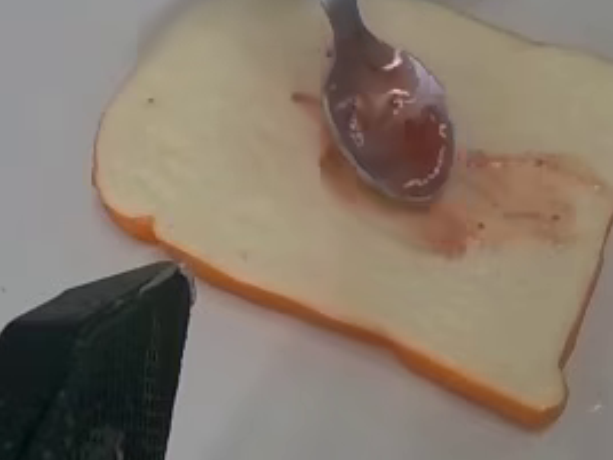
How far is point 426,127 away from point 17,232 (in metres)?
0.10

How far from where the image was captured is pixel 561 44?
0.26 meters

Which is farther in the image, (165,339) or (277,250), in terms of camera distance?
(277,250)

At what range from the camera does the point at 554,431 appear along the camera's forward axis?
0.19 m

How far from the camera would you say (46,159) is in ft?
0.82

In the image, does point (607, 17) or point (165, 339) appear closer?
point (165, 339)

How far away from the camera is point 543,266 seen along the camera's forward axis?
0.672 feet

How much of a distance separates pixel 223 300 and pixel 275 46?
7.9cm

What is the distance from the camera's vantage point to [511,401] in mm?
187

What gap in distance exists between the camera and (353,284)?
207mm

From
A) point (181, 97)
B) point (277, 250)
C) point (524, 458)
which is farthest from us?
point (181, 97)

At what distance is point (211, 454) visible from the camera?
19.5 centimetres

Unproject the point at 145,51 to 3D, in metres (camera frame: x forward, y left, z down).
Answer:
(0.272, 0.046, -0.052)

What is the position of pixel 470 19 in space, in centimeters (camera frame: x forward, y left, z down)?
(25.9, -4.8, -6.1)

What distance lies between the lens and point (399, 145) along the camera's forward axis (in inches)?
8.60

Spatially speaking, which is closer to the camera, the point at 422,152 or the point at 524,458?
the point at 524,458

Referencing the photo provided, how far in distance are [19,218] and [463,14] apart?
13.4 centimetres

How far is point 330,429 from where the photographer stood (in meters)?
0.20

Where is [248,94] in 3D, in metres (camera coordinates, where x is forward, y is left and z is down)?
(0.245, 0.015, -0.036)

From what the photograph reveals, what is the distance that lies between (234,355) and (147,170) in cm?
5.5

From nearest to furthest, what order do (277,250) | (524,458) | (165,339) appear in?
(165,339)
(524,458)
(277,250)

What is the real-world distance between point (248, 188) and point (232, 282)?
0.03m
